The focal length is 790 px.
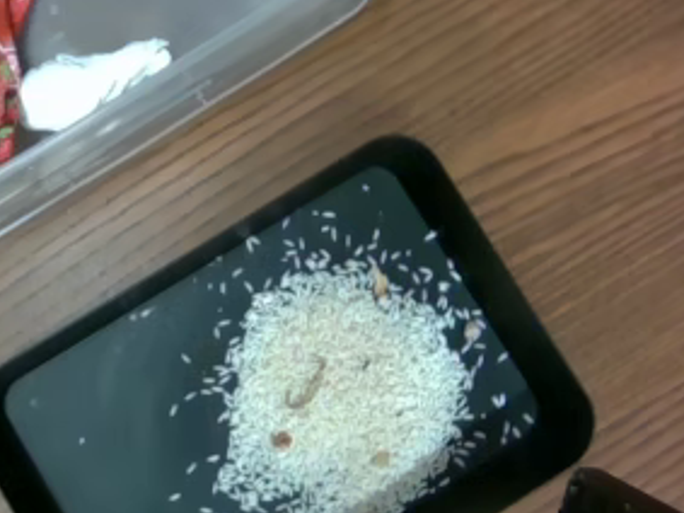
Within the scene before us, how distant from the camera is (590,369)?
46.7 cm

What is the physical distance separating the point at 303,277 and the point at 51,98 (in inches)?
6.45

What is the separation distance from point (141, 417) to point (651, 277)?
29.1cm

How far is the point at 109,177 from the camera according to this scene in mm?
416

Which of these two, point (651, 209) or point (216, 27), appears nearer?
point (216, 27)

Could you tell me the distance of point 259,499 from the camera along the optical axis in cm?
42.3

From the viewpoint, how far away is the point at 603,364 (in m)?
0.468

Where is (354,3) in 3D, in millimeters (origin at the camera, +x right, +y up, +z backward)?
(6, 142, -445)

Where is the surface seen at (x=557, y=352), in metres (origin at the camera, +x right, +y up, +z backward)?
(0.103, -0.047, -0.422)

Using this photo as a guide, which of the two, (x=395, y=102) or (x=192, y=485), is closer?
(x=192, y=485)

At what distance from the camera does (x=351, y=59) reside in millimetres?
448

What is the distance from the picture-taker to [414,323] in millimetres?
443

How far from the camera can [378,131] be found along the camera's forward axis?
1.471 ft

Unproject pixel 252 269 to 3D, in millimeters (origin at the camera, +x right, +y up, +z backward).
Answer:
(-50, -7, -427)

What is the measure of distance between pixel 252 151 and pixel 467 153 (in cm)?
12.0

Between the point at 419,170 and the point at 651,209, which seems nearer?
the point at 419,170

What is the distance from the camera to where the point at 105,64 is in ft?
1.258

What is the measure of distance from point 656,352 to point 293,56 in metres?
0.256

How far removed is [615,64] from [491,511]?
0.256 metres

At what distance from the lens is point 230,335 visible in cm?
42.4

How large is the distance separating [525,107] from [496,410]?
6.61 inches
